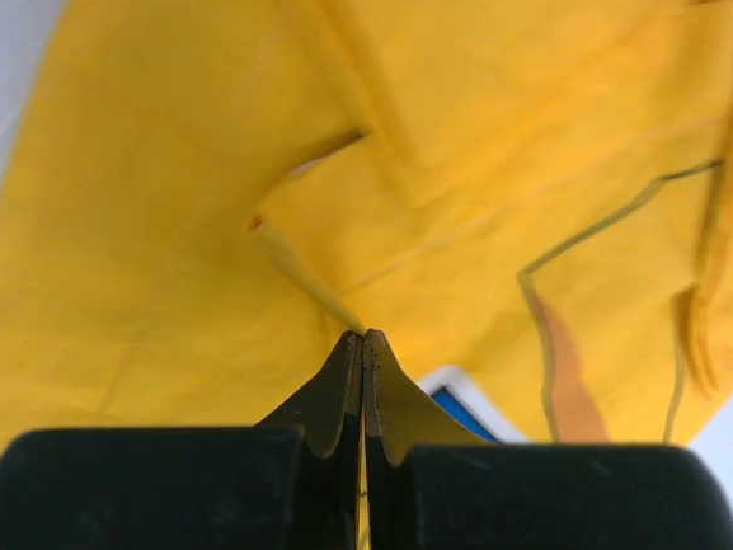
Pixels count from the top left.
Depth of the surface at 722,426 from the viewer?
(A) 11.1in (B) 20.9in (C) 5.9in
A
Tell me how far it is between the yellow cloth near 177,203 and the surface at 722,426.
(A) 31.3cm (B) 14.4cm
A
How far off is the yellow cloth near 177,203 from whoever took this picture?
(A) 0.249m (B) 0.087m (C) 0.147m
C
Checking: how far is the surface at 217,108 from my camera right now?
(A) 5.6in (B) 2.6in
A
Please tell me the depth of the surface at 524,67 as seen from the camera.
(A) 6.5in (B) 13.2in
A
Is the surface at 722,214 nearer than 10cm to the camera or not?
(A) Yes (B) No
B
